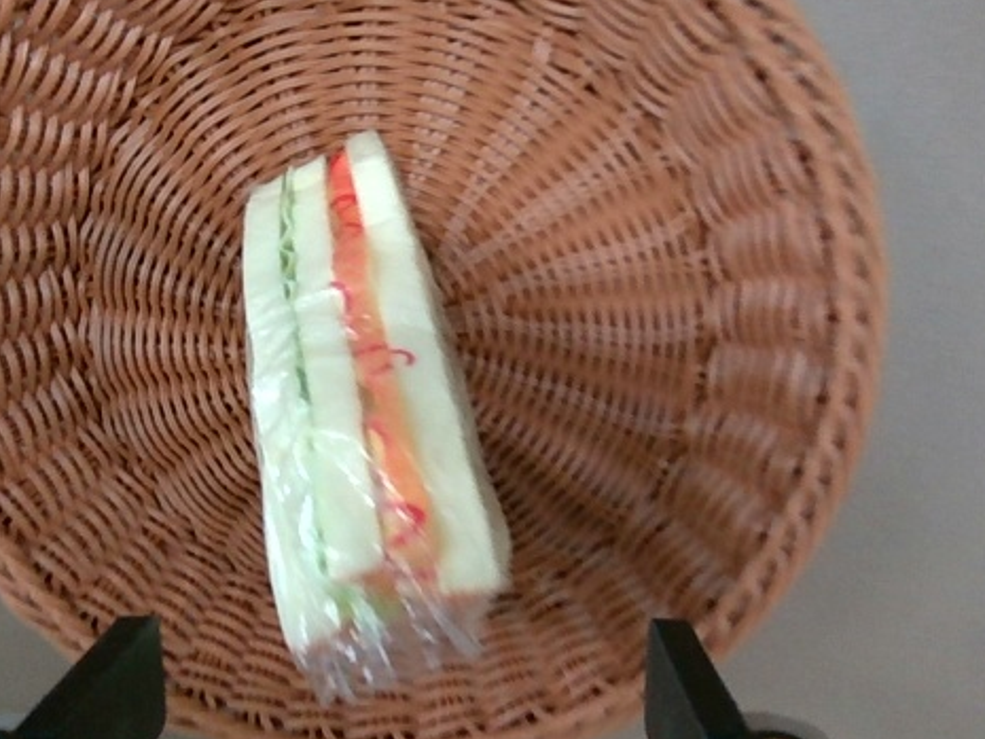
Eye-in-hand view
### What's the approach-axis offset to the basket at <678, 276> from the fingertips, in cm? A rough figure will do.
12

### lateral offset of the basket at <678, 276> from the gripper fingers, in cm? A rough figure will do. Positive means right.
8

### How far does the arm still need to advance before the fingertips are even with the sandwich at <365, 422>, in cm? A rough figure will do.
4

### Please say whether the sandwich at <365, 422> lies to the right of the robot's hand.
nope

